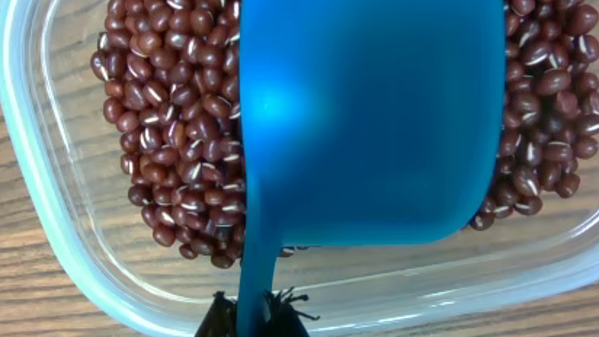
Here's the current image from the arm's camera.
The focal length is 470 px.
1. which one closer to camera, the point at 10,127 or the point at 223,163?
the point at 10,127
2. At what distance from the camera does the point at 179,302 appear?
20.6 centimetres
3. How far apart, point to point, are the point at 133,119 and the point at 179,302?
9.9 centimetres
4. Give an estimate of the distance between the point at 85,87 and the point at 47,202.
8.0 centimetres
